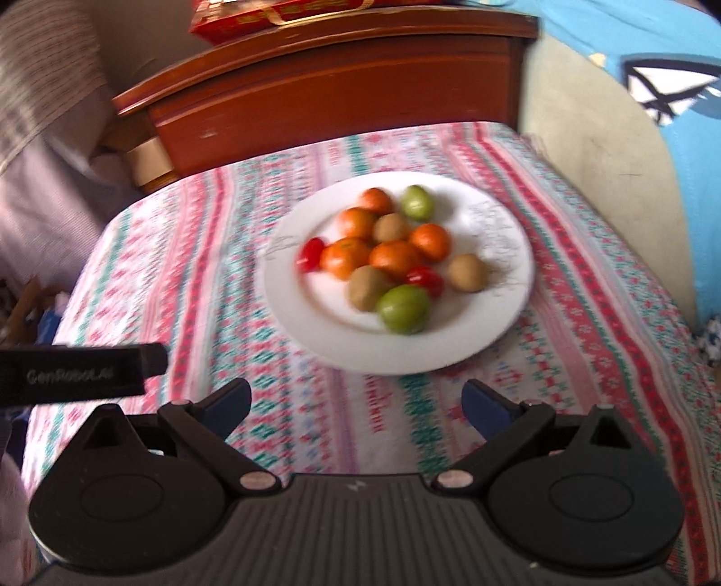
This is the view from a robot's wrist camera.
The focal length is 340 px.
[request] With the green fruit near <404, 308> in the right hand and the white plate near <309, 306> in the left, each pinched across its width, which hand has the larger gap between its fingers, right arm or left arm?
(a) left arm
(b) right arm
[reply] (a)
[request] To photograph it on a seamless paper sweep, which of the green fruit near <404, 308> or the white plate near <309, 306> would need the shorter sheet?
(a) the green fruit
(b) the white plate
[reply] (a)
